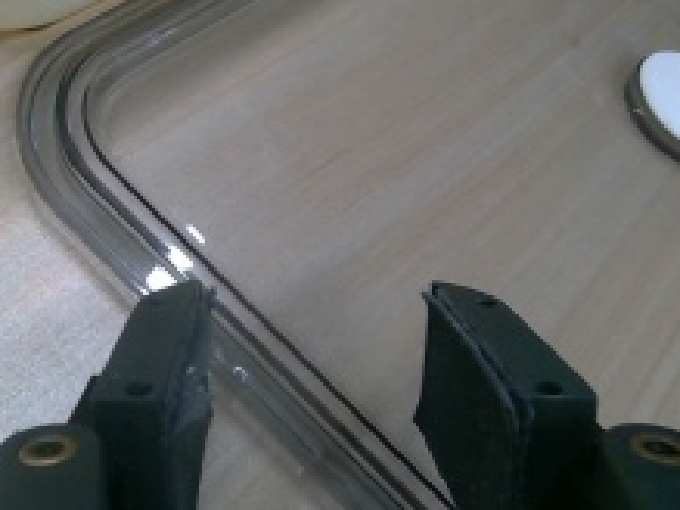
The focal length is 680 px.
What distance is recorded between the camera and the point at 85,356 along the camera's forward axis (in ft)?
0.346

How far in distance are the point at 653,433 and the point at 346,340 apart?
0.062 m

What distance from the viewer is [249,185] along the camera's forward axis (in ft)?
0.441

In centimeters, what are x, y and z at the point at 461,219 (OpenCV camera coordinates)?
(2.6, -0.8, 15.3)

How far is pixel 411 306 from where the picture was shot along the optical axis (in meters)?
0.136

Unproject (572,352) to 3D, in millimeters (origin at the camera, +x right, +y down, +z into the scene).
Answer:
(48, 21, 147)

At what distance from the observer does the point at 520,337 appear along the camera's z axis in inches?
3.36

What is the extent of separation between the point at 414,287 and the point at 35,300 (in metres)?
0.073

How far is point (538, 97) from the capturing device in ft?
0.602

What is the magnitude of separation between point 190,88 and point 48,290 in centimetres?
5.5

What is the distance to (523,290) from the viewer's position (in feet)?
0.491

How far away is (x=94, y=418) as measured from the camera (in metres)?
0.065

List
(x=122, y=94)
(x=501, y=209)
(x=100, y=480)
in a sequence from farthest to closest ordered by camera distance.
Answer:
(x=501, y=209) → (x=122, y=94) → (x=100, y=480)

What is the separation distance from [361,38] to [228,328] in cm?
8.5

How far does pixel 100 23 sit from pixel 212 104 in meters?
0.029

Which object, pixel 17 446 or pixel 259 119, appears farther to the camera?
pixel 259 119

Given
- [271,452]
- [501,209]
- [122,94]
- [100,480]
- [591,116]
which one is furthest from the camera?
[591,116]

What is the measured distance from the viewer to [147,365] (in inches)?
2.77

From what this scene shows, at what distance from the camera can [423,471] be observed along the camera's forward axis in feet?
0.392

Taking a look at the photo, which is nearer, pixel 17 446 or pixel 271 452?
pixel 17 446

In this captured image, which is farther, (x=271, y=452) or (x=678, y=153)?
(x=678, y=153)

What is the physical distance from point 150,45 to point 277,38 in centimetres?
3.0

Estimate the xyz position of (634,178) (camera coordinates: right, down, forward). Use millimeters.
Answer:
(74, -19, 183)
